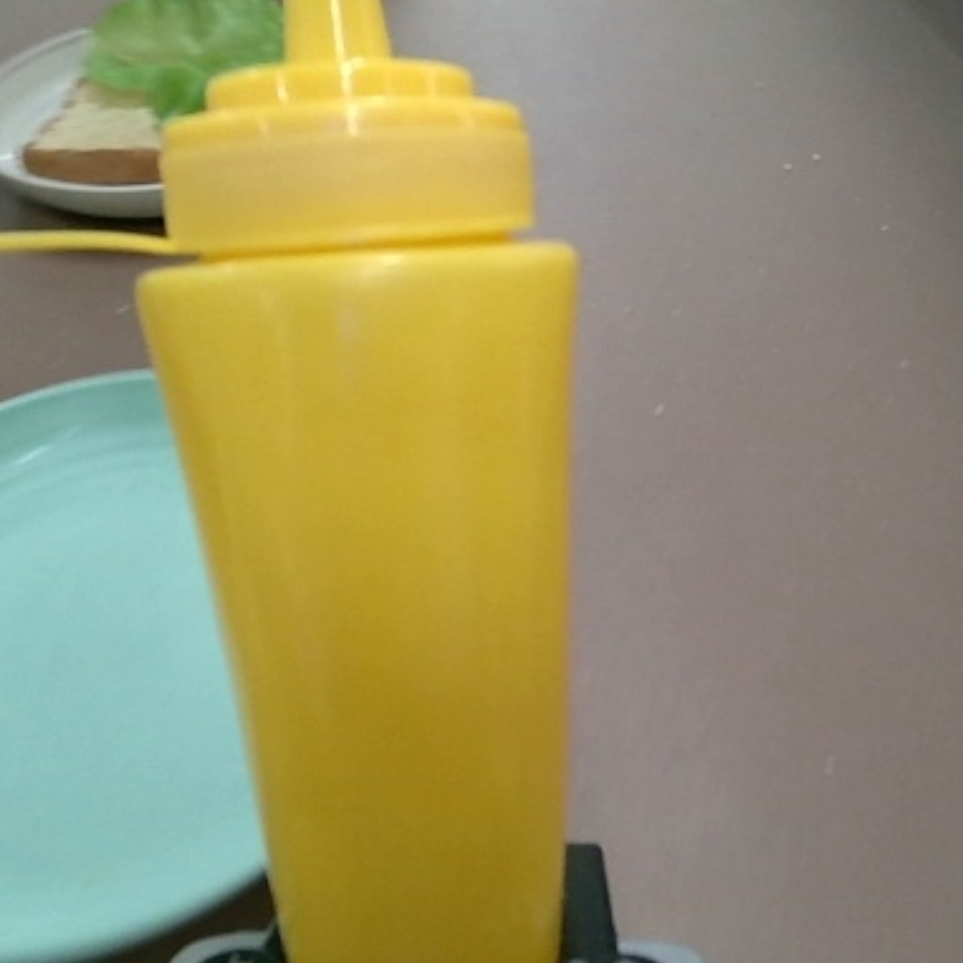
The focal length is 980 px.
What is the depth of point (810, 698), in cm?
27.8
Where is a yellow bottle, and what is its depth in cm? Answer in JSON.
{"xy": [360, 350], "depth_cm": 7.8}
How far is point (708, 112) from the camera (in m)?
0.521
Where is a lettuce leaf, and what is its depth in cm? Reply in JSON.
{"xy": [163, 46], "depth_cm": 49.4}
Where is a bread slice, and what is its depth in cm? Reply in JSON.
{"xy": [102, 137], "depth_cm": 46.5}
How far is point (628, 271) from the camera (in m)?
0.422
